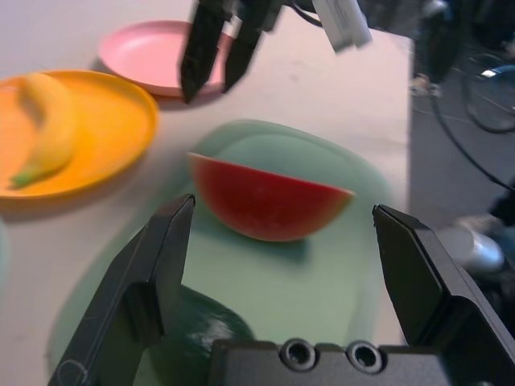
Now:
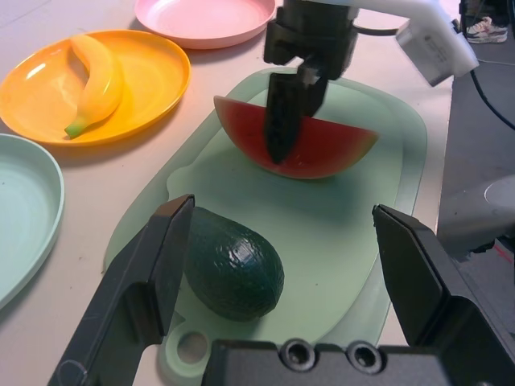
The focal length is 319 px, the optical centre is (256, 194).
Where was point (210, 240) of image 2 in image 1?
[180, 324]
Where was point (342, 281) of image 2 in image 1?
hidden
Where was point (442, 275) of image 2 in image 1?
on the gripper
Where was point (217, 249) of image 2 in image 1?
[189, 336]
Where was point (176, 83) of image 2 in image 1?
[140, 131]
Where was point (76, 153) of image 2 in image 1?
[22, 206]
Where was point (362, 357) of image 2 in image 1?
on the gripper
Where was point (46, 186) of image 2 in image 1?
out of view
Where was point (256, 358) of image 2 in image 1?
on the gripper
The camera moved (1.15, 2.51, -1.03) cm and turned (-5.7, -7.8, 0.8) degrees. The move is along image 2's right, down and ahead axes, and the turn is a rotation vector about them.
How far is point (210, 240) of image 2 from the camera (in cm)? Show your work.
Match in image 1: (180, 324)
Lens distortion: small
Without the rotation = (180, 324) rotated by (5.7, 7.8, -0.8) degrees = (228, 287)
Shift in y = 287 - 240 = 47 px
Pixels from centre = 287 - 194 = 93 px
Depth = (focal length * move down - pixels from centre * move ahead) / shift = (319 * 2.51 - 93 * (-1.03)) / 47 = (800.69 - (-95.79)) / 47 = 896.48 / 47 = 19.1 cm
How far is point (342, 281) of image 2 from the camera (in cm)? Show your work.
Match in image 1: hidden, so can't triangulate
Depth ≈ 23.0 cm
